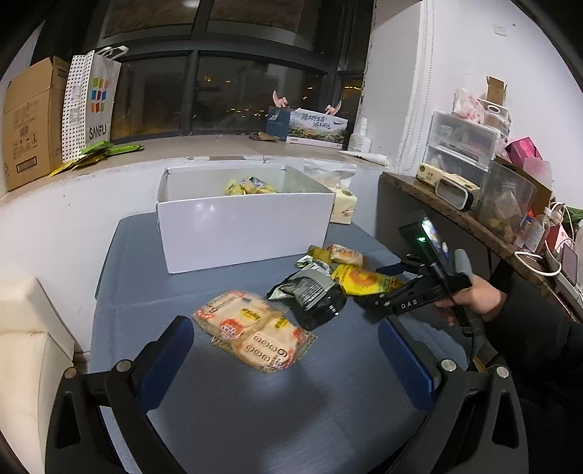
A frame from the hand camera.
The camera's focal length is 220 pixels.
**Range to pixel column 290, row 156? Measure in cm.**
57.4 cm

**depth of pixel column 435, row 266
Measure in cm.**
22.6 cm

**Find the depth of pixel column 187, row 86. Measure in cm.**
69.6 cm

